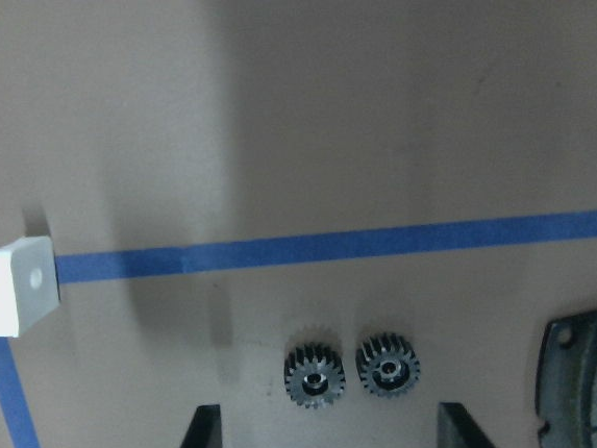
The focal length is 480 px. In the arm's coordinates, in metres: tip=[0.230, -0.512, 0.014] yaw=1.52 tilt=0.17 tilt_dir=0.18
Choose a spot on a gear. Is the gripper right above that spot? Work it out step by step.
Gear: pixel (314, 370)
Spot straight below the gripper: (323, 400)
Gap right in the picture ≈ -0.004 m
Gap up in the picture ≈ 0.013 m
Picture right, in the arm's axes = (cos(yaw), sin(yaw)) = (cos(1.52), sin(1.52)) = (0.051, 0.999)
Picture up, in the arm's axes = (-sin(yaw), cos(yaw)) = (-0.999, 0.051)
Move = gap right × picture right + gap up × picture up = -0.004 × (0.051, 0.999) + 0.013 × (-0.999, 0.051) = (-0.013, -0.003) m
Target = tip + move = (0.230, -0.512) + (-0.013, -0.003) = (0.217, -0.515) m
Length of the move = √((-0.013)² + (-0.003)²) = 0.013 m
Lined up (within 0.02 m)? 0.013 < 0.02, so yes
